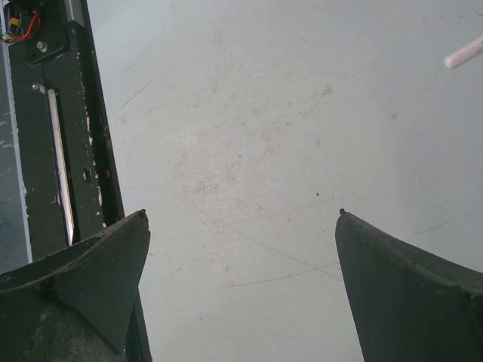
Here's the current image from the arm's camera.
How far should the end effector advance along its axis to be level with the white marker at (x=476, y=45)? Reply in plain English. Estimated 0.21m.
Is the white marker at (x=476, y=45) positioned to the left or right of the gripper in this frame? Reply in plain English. right
